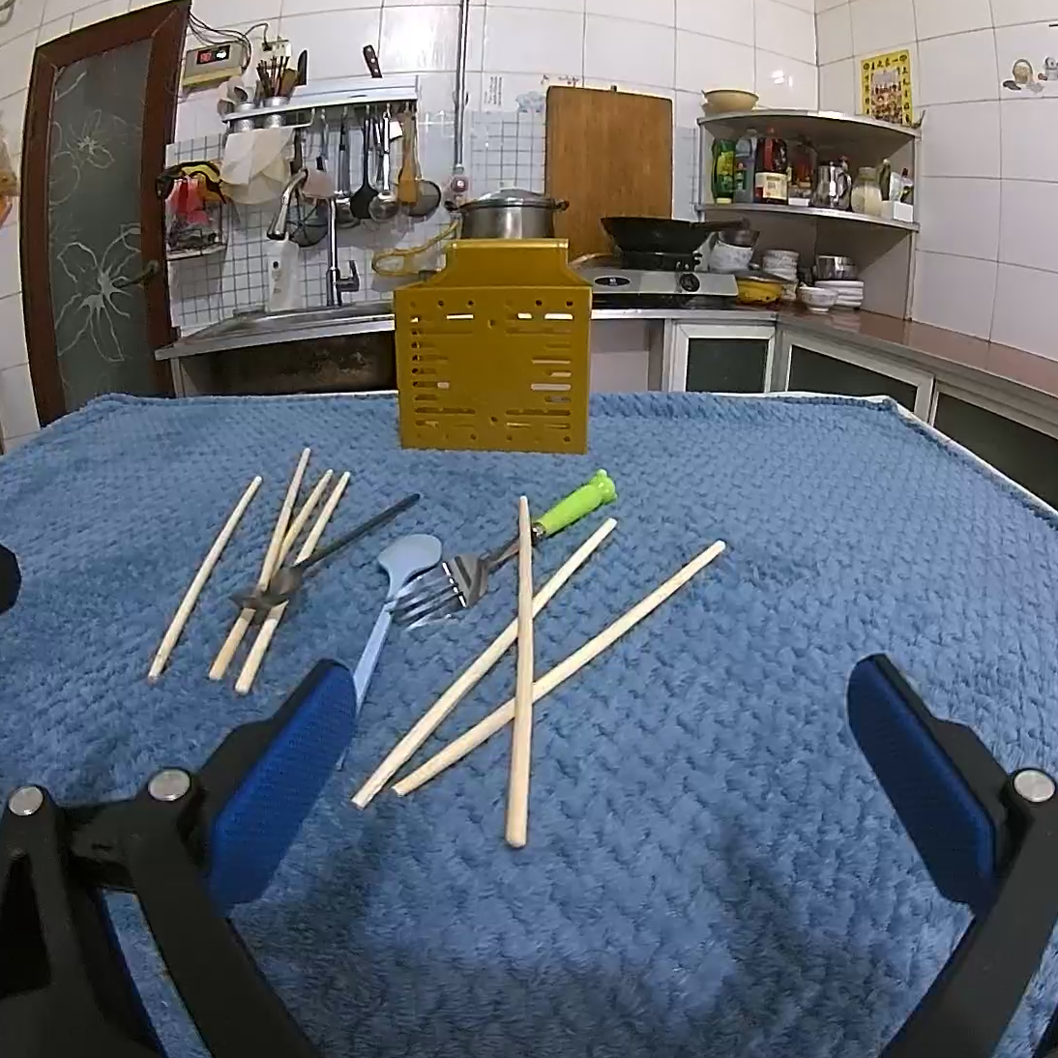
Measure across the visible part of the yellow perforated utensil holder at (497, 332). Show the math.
True size ≈ 14.9 cm
Opposite edges: (396, 346), (589, 346)
Apparent size = 589 - 396 = 193 px
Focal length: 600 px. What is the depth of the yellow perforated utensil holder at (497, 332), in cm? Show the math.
Distance from the camera = focal length · true size / apparent size = 600 · 14.9 / 193 = 46.3 cm
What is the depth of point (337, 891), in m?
0.133
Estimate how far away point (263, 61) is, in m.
1.227
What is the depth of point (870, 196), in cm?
154.4
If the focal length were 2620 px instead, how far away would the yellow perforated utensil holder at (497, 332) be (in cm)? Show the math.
Distance from the camera = focal length · true size / apparent size = 2620 · 14.9 / 193 = 202.3 cm
